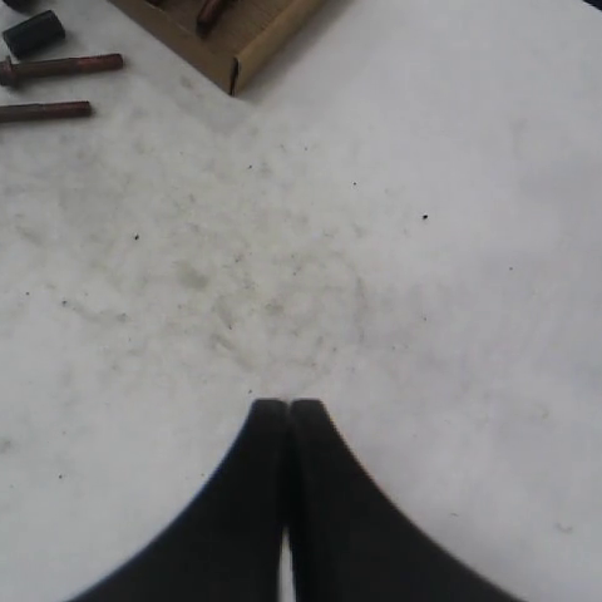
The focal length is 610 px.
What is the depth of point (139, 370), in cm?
34.8
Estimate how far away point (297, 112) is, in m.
0.40
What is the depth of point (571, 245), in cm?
40.8
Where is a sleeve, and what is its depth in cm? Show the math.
Pixel: (33, 31)
Edges: (9, 47), (59, 22)
Span in the image = √((59 - 9)² + (47 - 22)²) = 56 px
Real span ≈ 3.4 cm
Distance from the camera = focal length · real span / span in the image = 610 · 3.4 / 56 = 37.0 cm
